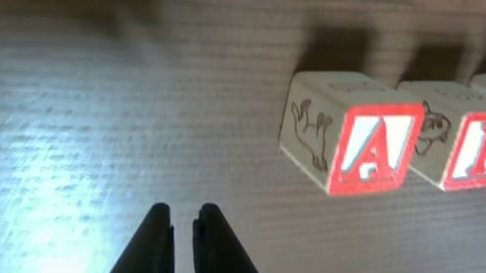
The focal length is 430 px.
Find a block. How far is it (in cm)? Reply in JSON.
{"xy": [352, 121], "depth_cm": 12.4}
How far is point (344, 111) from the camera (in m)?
0.124
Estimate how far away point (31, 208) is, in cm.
13.5
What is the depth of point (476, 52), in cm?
17.3
